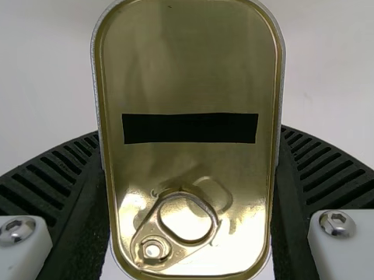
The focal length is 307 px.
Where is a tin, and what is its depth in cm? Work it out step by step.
Pixel: (189, 60)
Opposite edges: (99, 138), (279, 138)
Apparent size = 279 - 99 = 180 px
Real size ≈ 5.3 cm
Distance = focal length * real size / apparent size = 307 * 5.3 / 180 = 9.0 cm
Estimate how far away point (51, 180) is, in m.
0.085
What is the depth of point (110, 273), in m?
0.240
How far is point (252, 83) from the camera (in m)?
0.088
